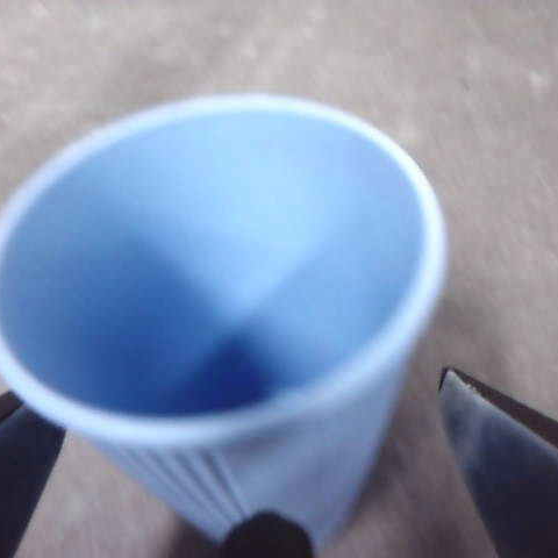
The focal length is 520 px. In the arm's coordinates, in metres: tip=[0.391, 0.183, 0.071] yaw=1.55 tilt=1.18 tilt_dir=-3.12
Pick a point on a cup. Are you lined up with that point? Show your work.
Cup: pixel (209, 285)
Where the gripper would land if lowered straight down: (273, 475)
Error right in the image: about -0.012 m
Error up in the image: about 0.024 m
Image right, in the arm's axes = (cos(yaw), sin(yaw)) = (cos(1.55), sin(1.55)) = (0.021, 1.000)
Image up, in the arm's axes = (-sin(yaw), cos(yaw)) = (-1.000, 0.021)
Move = error right * image right + error up * image up = -0.012 * (0.021, 1.000) + 0.024 * (-1.000, 0.021) = (-0.024, -0.011) m
Goal = tip + move = (0.391, 0.183) + (-0.024, -0.011) = (0.367, 0.172) m
Length of the move = sqrt((-0.024)^2 + (-0.011)^2) = 0.026 m
Lined up (within 0.02 m)? 0.026 >= 0.02, so no
